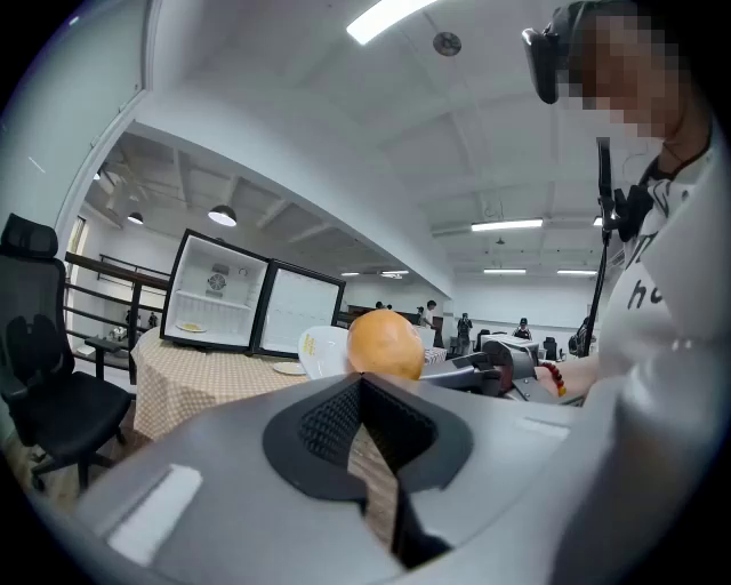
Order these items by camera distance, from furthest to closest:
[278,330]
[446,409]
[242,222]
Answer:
[242,222]
[278,330]
[446,409]

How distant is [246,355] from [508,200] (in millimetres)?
4503

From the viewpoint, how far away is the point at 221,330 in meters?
0.763

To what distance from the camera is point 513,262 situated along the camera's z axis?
4.495 metres

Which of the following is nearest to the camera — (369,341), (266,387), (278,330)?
(369,341)

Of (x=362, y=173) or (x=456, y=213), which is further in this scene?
(x=456, y=213)

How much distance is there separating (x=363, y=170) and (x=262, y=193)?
8.330 ft

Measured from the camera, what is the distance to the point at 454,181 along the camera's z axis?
8.770 feet

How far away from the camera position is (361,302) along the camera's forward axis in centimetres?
646.3

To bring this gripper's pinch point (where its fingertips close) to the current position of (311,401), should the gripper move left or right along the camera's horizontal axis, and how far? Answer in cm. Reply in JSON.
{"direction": "left", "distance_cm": 3.2}

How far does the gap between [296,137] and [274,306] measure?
6.603ft

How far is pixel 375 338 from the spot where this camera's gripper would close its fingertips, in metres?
0.044

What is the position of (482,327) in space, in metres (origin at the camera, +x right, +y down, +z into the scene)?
(4.104, 1.251, 5.223)

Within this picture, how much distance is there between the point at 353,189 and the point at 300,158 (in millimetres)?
855

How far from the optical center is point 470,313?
5.582 m

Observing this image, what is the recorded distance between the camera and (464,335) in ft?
15.184

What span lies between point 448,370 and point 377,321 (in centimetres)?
10.0

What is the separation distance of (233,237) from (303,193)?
12.329 feet

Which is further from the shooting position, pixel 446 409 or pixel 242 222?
pixel 242 222

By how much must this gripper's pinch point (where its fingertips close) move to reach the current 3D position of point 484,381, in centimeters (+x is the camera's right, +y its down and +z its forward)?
(12.4, 4.5, 4.3)

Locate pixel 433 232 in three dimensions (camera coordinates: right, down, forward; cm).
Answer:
(180.2, -153.2, 416.9)

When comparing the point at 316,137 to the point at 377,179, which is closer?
the point at 316,137

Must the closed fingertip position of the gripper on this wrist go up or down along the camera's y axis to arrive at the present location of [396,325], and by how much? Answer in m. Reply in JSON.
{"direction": "up", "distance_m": 0.021}

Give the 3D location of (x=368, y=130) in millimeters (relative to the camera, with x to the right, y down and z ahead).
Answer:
(66, -2466, 2074)

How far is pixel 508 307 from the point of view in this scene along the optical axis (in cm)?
480.5

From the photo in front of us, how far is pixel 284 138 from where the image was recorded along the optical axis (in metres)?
1.410

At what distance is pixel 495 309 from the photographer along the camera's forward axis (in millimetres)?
5081
